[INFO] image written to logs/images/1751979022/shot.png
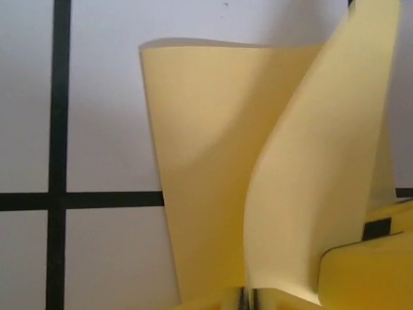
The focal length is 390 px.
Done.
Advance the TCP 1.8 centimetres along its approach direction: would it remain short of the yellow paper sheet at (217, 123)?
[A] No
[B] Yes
[B]
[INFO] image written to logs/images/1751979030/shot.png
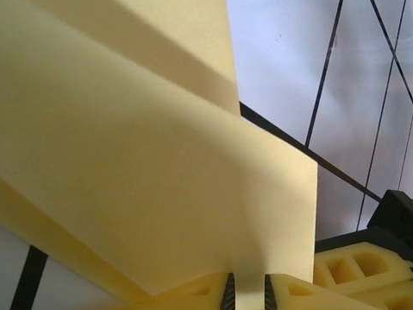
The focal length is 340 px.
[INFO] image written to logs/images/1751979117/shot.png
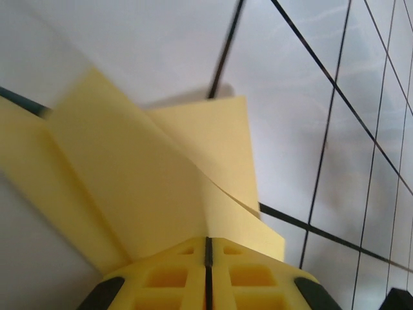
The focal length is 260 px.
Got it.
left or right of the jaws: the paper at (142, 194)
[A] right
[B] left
[B]
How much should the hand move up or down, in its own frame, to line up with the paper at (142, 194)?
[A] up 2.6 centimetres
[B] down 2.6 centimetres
[A]
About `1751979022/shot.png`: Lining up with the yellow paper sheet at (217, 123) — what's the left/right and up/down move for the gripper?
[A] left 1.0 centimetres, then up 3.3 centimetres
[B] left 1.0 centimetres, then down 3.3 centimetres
[A]
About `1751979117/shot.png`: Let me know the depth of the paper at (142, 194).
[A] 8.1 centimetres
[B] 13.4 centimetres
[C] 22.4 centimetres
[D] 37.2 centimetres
[A]
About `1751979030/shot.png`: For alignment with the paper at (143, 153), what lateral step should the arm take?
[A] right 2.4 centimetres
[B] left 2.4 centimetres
[B]
